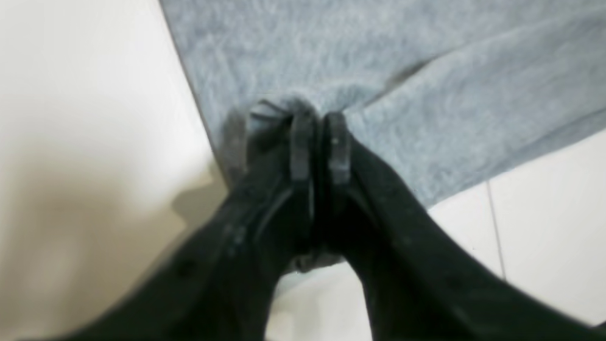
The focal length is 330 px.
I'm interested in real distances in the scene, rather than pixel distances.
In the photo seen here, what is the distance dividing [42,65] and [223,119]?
0.283ft

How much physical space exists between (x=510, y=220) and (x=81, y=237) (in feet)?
0.773

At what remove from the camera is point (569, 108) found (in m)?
0.197

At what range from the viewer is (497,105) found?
18.9 cm

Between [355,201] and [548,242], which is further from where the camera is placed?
[548,242]

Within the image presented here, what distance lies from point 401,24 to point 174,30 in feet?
0.396

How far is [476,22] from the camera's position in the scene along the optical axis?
18.9 centimetres

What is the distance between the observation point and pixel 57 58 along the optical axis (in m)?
0.160

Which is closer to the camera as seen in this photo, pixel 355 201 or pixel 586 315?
pixel 355 201

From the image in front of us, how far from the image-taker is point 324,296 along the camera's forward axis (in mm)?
182

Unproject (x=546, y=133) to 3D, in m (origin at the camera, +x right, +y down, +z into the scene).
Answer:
(0.150, -0.023, 0.193)

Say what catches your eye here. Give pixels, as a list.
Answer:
- grey fabric [333, 94]

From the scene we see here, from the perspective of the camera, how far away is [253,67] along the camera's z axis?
0.537 ft

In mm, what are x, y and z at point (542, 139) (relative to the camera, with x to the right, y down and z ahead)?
(147, -19, 193)

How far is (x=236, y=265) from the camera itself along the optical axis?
0.228 ft

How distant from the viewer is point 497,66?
187mm

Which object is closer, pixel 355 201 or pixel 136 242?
pixel 355 201

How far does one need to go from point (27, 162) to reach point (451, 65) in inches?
8.57
